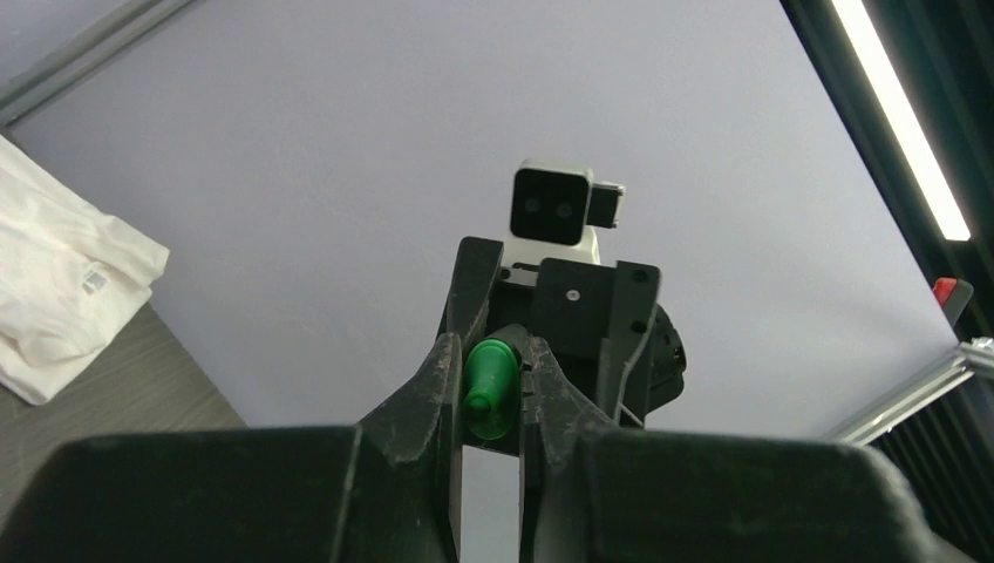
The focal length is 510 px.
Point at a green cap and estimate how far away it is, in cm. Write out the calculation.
Pixel: (491, 381)
Endpoints: (488, 439), (494, 338)
Size in pixels = √((494 - 488)² + (439 - 338)²) = 101 px
True size ≈ 2.7 cm
Distance = focal length · true size / size in pixels = 510 · 2.7 / 101 = 13.6 cm
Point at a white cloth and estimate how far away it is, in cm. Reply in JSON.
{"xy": [81, 264], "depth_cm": 53.2}
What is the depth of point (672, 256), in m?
0.72
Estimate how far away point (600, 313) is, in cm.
24.4
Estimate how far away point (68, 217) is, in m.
0.54
